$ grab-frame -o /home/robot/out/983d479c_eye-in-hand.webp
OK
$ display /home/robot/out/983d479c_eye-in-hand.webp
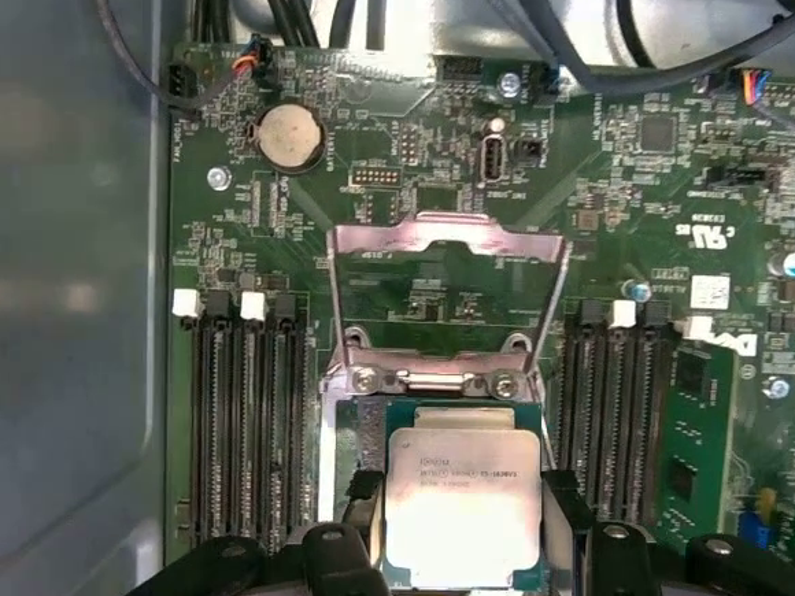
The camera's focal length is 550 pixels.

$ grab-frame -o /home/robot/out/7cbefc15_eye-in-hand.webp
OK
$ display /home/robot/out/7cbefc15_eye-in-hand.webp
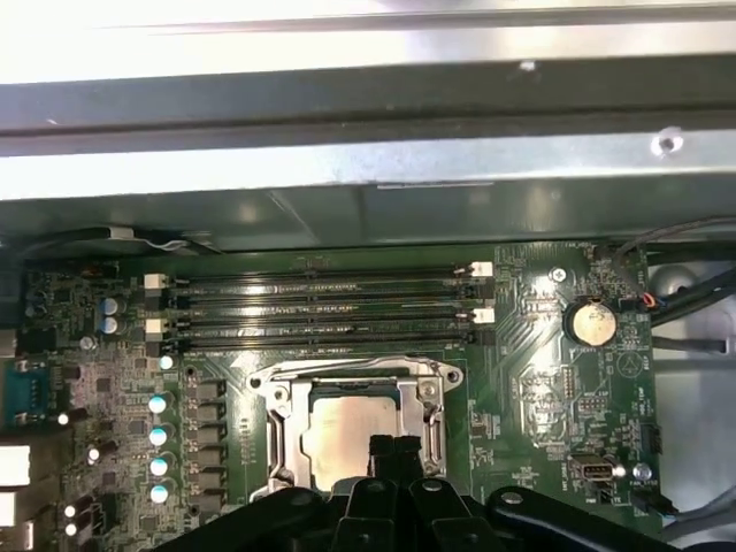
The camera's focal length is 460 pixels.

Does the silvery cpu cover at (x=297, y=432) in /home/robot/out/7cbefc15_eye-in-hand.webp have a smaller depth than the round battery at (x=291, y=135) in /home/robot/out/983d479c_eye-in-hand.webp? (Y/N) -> N
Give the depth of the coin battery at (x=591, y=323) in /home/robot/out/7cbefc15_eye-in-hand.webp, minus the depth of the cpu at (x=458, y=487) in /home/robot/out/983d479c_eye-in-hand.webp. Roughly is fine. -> 6 centimeters
